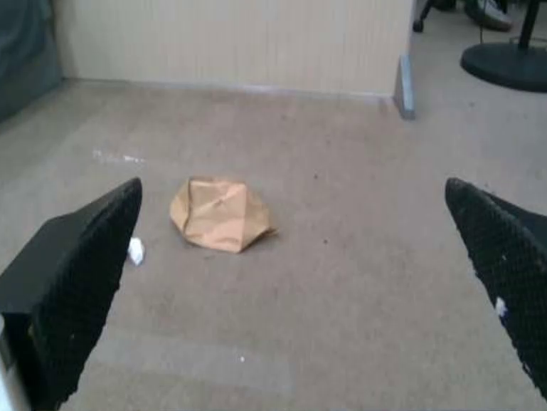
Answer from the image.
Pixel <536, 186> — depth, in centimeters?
73.7 cm

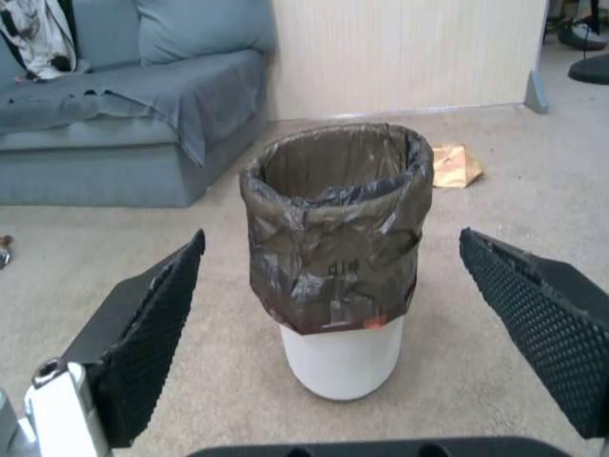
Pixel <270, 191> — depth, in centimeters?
38.2 cm

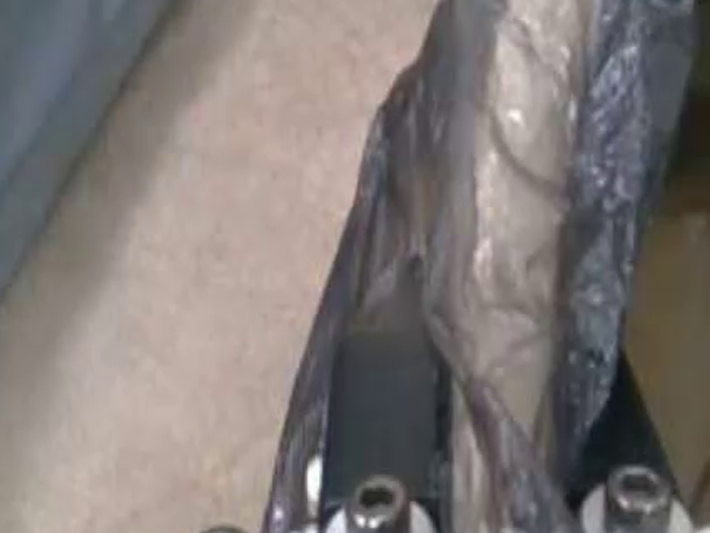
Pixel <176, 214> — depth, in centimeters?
69.5 cm

